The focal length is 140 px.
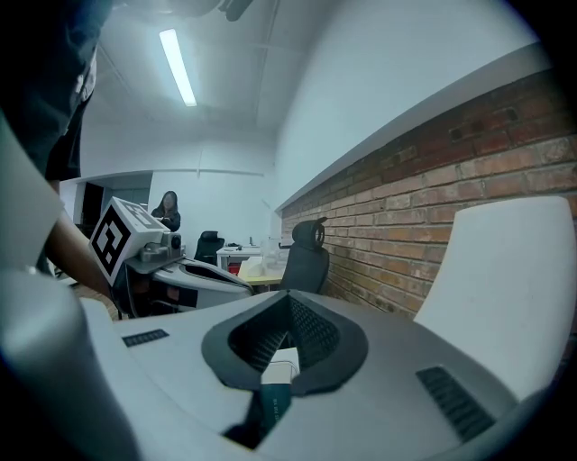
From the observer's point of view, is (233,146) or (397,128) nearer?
(397,128)

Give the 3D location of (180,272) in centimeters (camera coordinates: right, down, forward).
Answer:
(-11.6, 4.8, 12.0)

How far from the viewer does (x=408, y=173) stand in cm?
37.8

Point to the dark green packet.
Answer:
(273,393)

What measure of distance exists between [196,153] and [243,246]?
6.586 feet

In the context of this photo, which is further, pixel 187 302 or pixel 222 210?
pixel 222 210

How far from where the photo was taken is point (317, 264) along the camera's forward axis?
553mm

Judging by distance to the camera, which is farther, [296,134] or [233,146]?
[233,146]

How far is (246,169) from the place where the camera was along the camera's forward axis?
7.892ft

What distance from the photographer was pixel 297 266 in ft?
2.432

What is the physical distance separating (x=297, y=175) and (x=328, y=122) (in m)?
0.579

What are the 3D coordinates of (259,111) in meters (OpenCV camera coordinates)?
(-0.524, -2.064, 1.960)

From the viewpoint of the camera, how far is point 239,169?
2369mm

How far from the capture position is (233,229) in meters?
2.355

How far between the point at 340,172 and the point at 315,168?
0.162 meters

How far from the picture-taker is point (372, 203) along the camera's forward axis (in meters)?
0.557

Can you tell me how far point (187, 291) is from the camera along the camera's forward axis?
0.105 m

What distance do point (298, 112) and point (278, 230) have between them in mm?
1798
